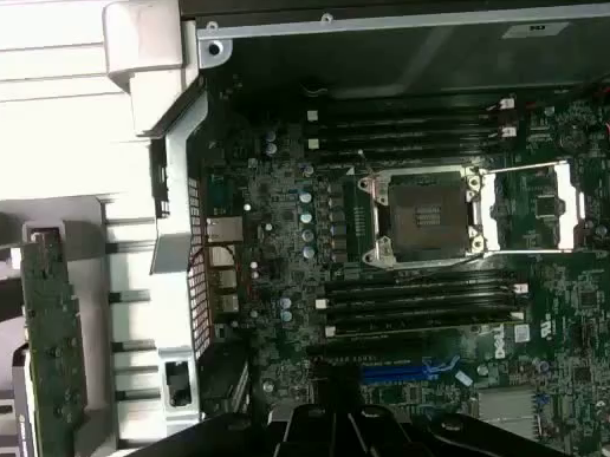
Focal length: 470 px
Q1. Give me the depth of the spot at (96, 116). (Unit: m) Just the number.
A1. 0.367

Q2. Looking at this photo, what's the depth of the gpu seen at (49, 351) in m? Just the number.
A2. 0.302

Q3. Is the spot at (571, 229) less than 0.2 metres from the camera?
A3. No

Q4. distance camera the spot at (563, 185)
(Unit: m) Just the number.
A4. 0.309

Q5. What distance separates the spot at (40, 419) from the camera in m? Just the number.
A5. 0.290

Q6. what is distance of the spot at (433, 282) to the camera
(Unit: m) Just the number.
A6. 0.353

